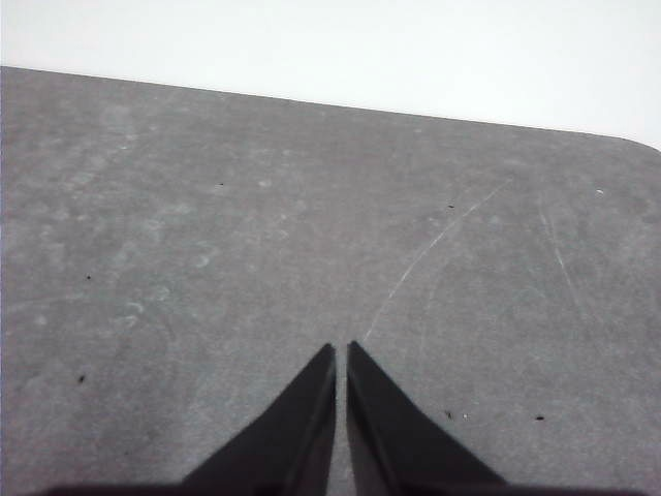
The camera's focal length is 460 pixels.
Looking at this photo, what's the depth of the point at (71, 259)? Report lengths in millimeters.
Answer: 323 millimeters or so.
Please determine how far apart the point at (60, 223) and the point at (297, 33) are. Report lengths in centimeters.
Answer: That's roughly 41.4 centimeters.
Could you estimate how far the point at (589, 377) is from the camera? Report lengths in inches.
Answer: It's about 11.6 inches away.
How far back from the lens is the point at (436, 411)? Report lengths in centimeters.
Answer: Looks like 25.8 centimeters.
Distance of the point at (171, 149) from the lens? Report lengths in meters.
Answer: 0.494 meters.
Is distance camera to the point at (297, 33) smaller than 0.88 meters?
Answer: Yes.
